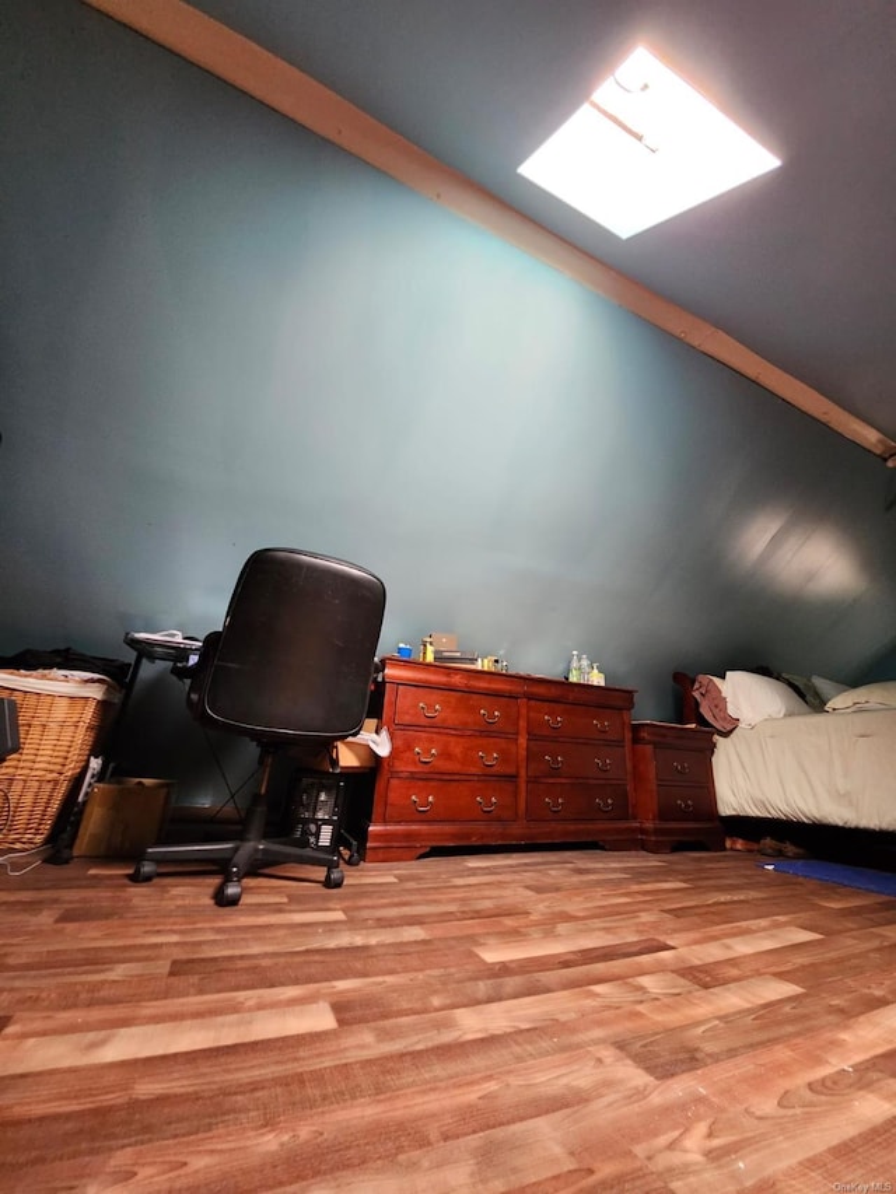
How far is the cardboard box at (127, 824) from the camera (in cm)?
174.8
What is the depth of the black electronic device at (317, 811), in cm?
199.8
